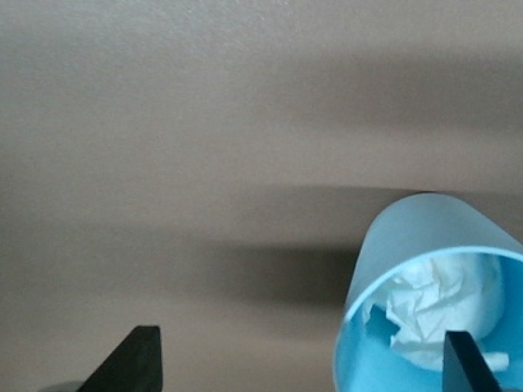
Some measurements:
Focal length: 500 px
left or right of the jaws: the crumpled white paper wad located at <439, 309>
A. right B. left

A

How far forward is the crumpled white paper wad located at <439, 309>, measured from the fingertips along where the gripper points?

2.1 cm

